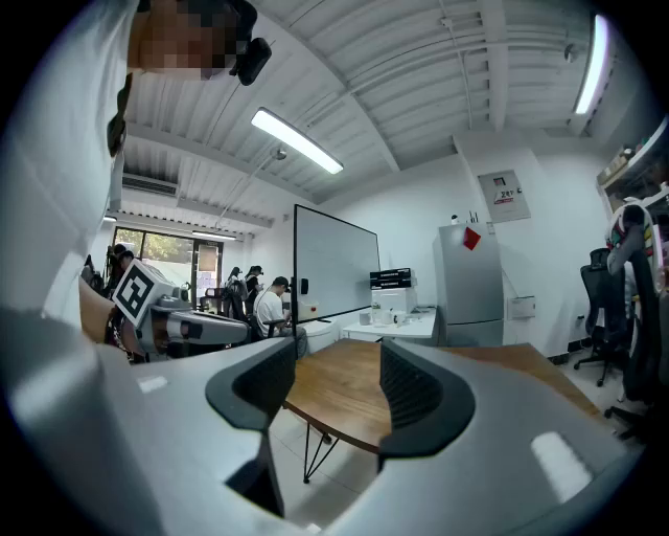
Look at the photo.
far object point (459,202) vs point (401,180): Point (401,180)
point (318,349) distance to camera: 7.0 feet
depth at point (471,244): 3.6 feet
